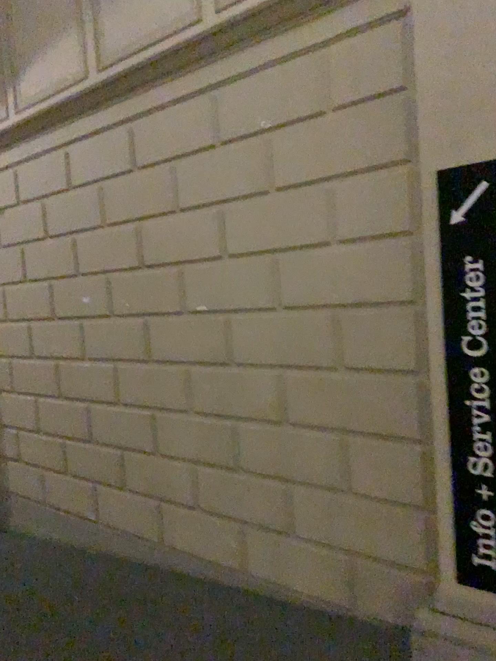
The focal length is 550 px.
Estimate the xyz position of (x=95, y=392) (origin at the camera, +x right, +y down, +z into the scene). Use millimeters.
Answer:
(-1008, 461, 3654)

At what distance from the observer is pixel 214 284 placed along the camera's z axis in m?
2.89

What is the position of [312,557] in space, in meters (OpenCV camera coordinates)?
(0.31, 1.12, 2.63)

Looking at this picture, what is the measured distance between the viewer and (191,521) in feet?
10.4

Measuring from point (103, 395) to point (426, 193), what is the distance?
2.41 meters

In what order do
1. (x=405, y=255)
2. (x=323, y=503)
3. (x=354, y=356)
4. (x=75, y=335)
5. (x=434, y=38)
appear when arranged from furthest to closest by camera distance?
1. (x=75, y=335)
2. (x=323, y=503)
3. (x=354, y=356)
4. (x=405, y=255)
5. (x=434, y=38)

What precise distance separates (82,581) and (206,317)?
6.03 feet

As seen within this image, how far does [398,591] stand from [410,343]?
1.07 meters

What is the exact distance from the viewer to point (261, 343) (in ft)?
8.94

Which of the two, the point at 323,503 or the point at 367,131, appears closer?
the point at 367,131

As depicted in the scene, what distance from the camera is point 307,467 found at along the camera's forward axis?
2.61m

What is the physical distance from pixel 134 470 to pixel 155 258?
4.41 feet

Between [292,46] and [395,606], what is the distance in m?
2.51

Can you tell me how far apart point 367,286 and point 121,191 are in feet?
5.68

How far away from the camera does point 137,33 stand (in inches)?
123

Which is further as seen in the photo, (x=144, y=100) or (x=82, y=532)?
(x=82, y=532)

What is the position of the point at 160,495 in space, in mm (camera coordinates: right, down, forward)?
(-524, 1044, 3318)

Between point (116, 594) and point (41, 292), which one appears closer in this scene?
point (116, 594)

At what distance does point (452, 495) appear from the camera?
201 cm

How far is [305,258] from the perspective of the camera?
2521 millimetres

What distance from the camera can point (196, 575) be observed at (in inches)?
124

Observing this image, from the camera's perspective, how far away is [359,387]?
240 centimetres

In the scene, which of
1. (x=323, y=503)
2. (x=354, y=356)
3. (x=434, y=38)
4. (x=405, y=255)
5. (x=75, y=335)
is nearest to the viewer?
(x=434, y=38)
